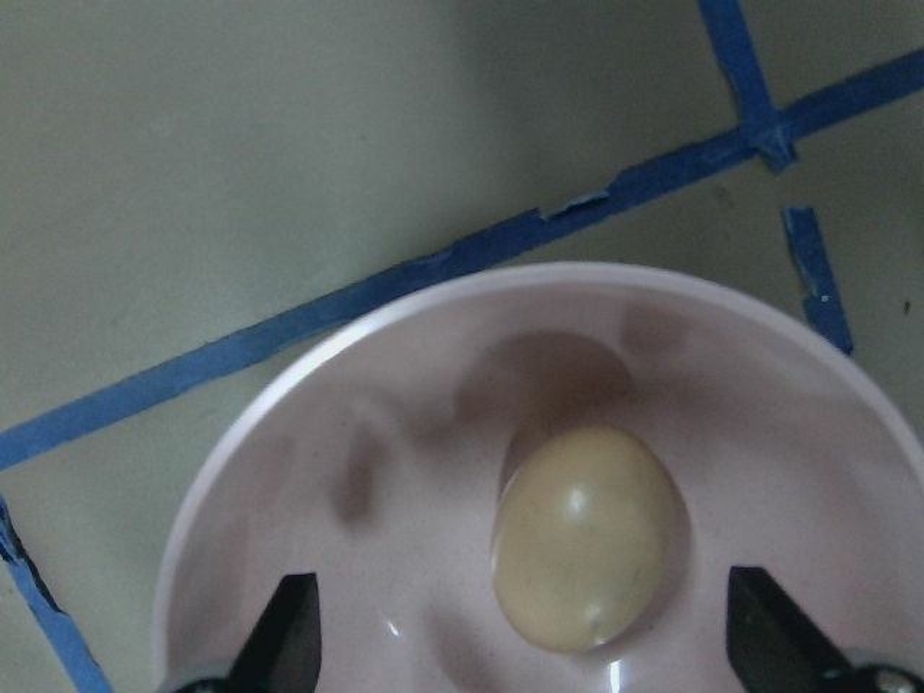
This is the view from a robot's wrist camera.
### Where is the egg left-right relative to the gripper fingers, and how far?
right by 1.5 centimeters

